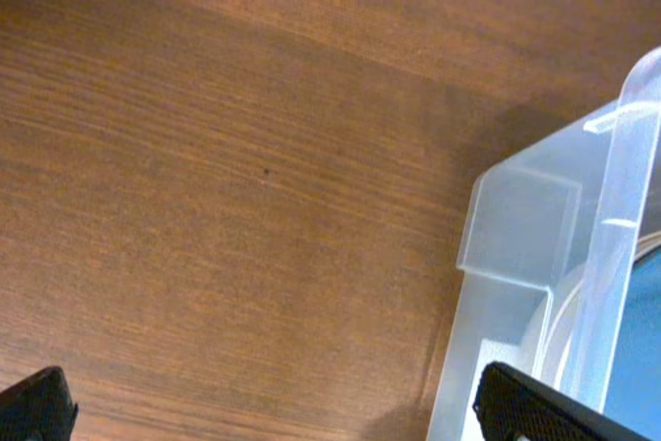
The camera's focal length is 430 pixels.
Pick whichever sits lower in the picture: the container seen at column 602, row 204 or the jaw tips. In the picture, the jaw tips appear lower than the container seen at column 602, row 204.
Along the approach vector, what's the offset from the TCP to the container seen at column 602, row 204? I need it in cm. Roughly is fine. 7 centimeters in the pointing direction.
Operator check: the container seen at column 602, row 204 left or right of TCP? right
